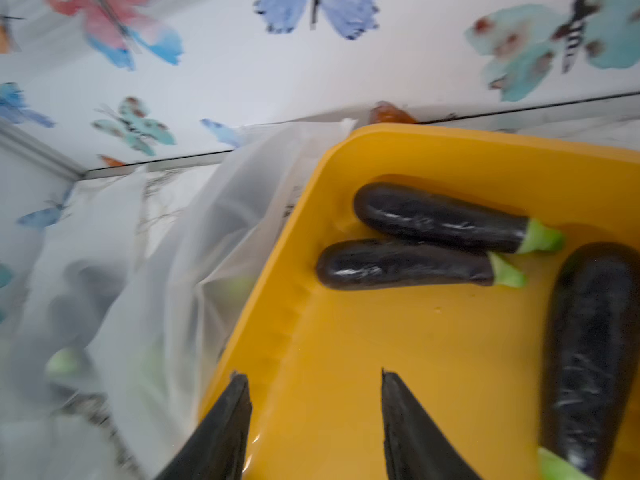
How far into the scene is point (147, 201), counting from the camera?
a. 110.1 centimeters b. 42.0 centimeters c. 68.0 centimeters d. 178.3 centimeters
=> b
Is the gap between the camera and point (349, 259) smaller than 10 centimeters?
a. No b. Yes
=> a
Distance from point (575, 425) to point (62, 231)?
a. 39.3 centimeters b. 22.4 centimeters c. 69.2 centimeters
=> c
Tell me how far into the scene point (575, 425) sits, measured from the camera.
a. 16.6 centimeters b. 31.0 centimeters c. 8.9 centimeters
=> a
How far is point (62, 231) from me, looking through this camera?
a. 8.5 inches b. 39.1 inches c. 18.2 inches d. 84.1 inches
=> c
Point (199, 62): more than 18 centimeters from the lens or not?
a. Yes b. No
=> a
